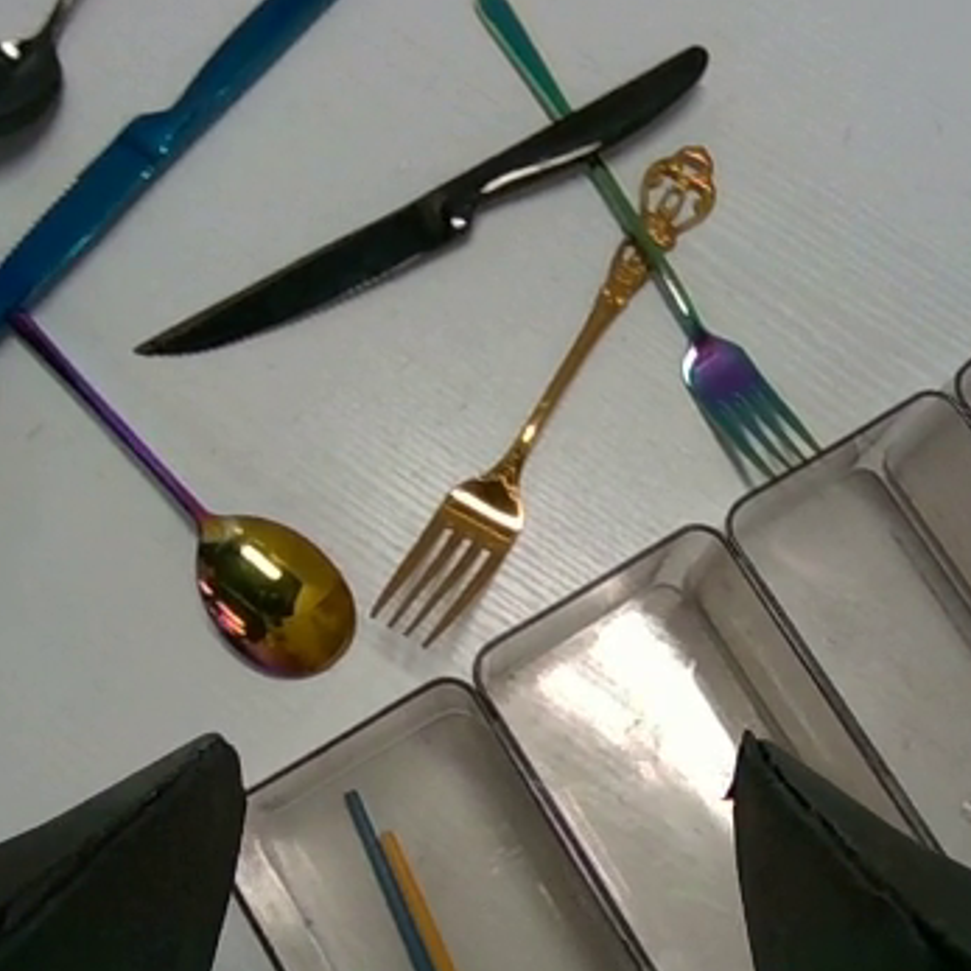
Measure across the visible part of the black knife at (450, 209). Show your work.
Physical size ≈ 20.2 cm
Edge pixels: (181, 355), (701, 75)
Size in the image = √((701 - 181)² + (355 - 75)²) = 591 px
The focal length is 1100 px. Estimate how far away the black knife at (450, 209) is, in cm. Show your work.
Distance from the camera = focal length · physical size / size in the image = 1100 · 20.2 / 591 = 37.6 cm
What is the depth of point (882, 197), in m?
0.380
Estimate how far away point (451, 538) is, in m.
0.351
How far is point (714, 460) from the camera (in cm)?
36.1
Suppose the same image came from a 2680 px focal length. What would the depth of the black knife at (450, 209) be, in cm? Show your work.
Distance from the camera = focal length · physical size / size in the image = 2680 · 20.2 / 591 = 91.6 cm
